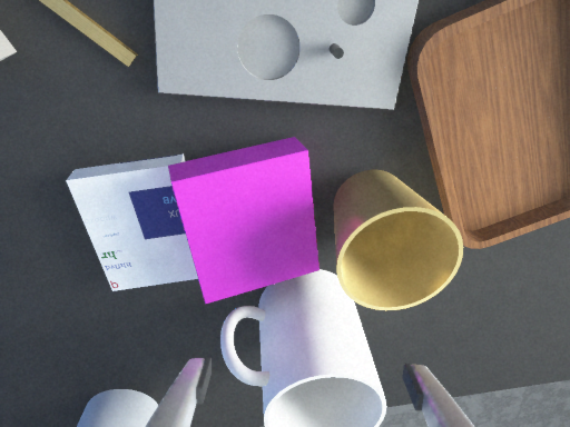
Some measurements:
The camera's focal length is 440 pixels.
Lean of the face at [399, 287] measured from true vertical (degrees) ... 9 deg
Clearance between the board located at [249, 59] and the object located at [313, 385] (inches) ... 6.0 inches
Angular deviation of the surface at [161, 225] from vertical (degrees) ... 90 deg
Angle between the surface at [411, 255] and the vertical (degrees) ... 9 deg
